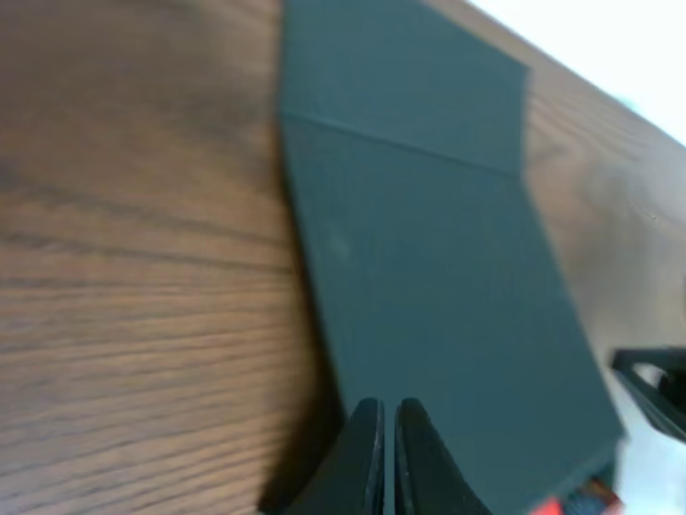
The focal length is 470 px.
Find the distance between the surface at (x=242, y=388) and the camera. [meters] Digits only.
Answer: 0.191
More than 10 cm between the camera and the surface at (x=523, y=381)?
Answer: yes
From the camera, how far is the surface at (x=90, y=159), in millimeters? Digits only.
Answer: 153
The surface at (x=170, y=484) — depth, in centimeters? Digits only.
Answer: 17.5
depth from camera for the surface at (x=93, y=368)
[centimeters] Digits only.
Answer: 15.7
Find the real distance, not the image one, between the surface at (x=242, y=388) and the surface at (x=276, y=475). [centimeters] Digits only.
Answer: 4.5
